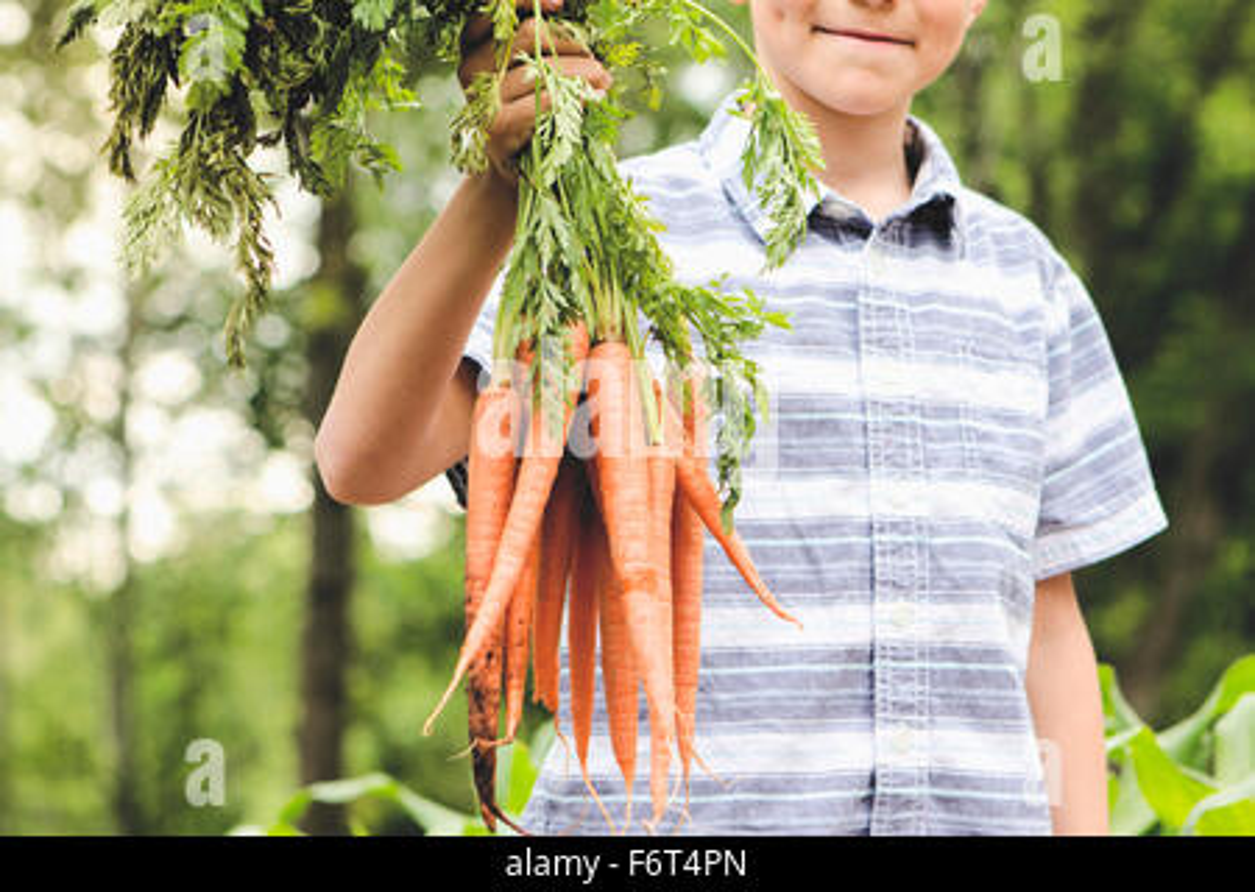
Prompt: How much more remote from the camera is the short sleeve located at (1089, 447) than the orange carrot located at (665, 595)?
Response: About 22 centimetres

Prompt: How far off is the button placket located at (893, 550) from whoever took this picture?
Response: About 99 centimetres

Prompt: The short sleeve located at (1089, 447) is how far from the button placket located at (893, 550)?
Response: About 17 centimetres

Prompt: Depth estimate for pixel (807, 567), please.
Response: About 98 centimetres

